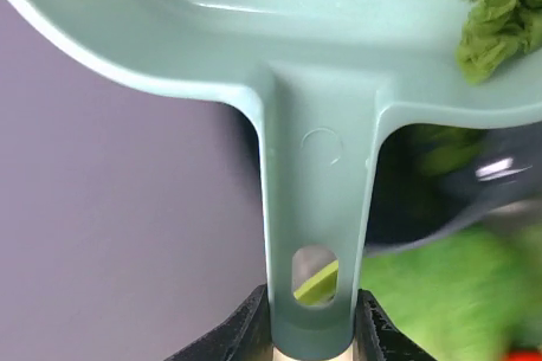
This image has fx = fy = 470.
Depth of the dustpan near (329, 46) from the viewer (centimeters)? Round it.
11 centimeters
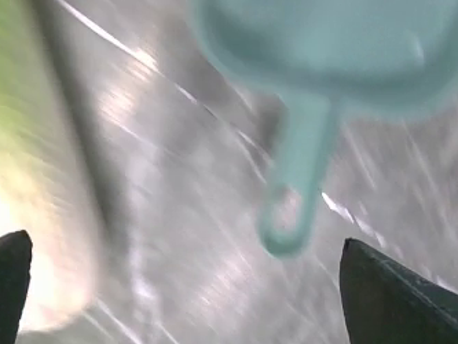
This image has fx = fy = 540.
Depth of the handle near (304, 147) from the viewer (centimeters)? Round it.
30 centimeters
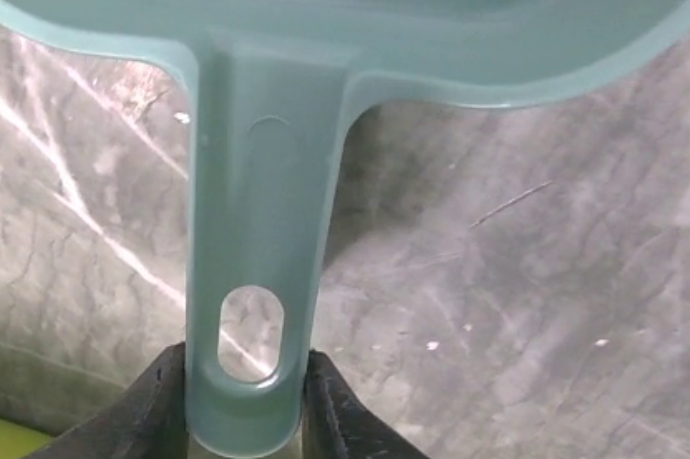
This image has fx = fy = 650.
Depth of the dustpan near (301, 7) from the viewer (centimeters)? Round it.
12 centimeters
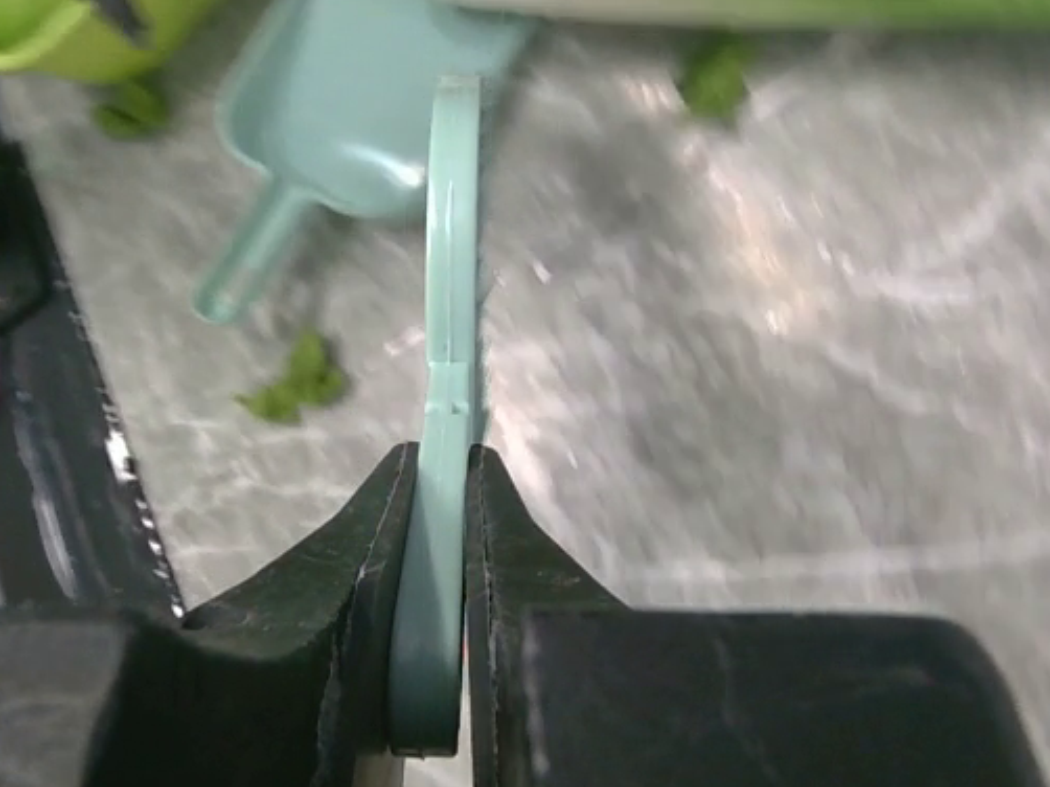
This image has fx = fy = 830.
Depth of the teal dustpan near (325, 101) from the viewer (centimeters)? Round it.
44 centimeters
